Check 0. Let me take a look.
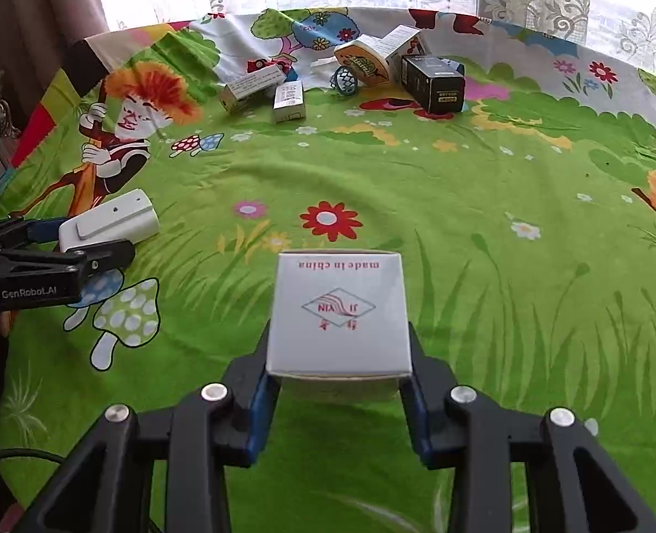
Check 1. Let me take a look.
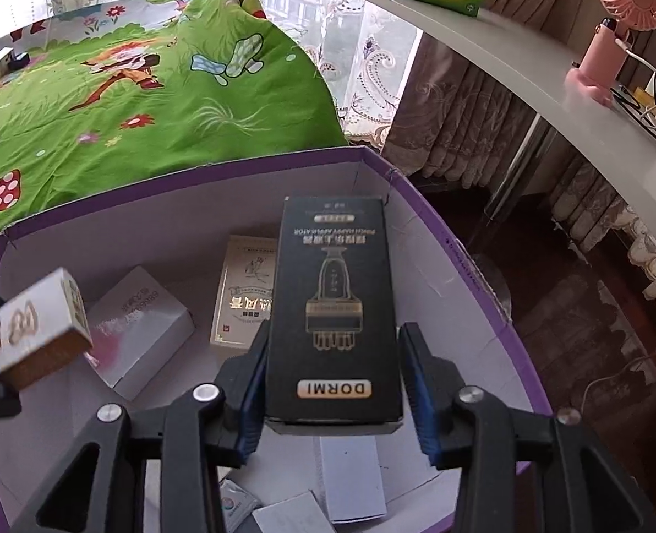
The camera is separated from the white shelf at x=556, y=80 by 23.9 cm.
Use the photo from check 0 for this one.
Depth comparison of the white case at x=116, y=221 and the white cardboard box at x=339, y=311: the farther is the white case.
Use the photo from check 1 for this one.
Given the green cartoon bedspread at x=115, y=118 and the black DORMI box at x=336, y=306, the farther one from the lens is the green cartoon bedspread.
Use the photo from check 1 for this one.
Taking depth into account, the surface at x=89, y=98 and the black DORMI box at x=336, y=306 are 39.7 cm apart.
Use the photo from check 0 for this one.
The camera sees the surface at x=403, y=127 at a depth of 28.2 cm.
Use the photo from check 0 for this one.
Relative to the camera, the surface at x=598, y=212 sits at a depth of 18.8 cm.
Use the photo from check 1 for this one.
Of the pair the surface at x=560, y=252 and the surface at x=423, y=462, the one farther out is the surface at x=560, y=252.
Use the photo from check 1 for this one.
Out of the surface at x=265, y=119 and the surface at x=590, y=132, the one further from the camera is the surface at x=265, y=119.
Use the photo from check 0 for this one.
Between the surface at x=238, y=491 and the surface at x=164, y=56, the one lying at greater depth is the surface at x=164, y=56.
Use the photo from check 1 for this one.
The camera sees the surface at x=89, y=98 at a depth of 28.6 cm.
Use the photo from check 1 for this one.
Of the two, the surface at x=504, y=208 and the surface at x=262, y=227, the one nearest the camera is the surface at x=262, y=227.
